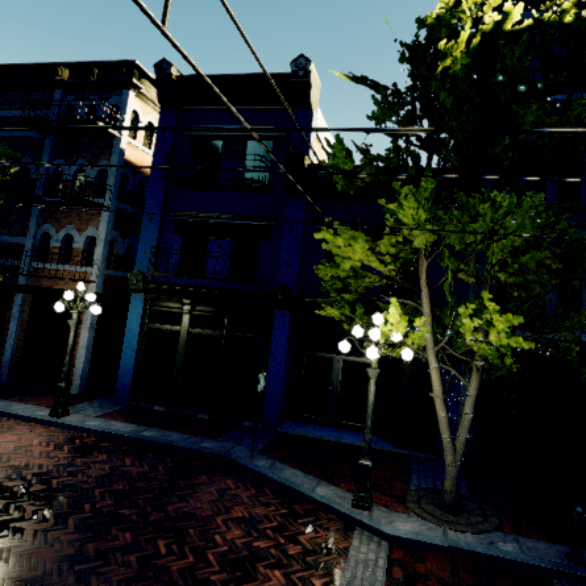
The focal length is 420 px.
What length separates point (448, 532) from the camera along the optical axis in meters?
7.75

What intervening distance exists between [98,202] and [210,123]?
4.69 m

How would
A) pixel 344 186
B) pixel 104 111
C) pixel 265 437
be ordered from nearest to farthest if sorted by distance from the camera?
pixel 344 186 → pixel 265 437 → pixel 104 111

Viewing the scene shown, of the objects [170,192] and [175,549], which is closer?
[175,549]

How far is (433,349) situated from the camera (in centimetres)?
871

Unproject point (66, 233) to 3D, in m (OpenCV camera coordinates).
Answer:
(-8.21, -2.27, 15.84)

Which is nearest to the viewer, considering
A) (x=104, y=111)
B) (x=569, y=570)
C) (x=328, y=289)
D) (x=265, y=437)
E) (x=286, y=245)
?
(x=569, y=570)

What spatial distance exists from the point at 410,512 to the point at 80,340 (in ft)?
39.2

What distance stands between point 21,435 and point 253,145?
10.3m

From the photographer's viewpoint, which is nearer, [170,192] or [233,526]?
[233,526]

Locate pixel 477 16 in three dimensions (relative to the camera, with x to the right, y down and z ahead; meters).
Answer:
(3.87, -5.82, 8.08)

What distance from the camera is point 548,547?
7514 millimetres

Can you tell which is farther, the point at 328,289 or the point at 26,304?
the point at 26,304

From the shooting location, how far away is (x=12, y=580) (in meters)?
6.03

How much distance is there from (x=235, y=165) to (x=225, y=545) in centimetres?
1079

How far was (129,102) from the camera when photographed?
15372 millimetres

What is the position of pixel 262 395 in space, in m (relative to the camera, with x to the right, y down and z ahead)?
(-0.87, 3.00, 13.13)

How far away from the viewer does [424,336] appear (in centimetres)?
845

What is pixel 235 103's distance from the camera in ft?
46.5

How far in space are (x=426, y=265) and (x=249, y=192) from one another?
7.47m

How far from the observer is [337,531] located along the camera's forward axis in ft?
25.6

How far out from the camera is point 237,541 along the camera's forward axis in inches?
285

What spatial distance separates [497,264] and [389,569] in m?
5.50
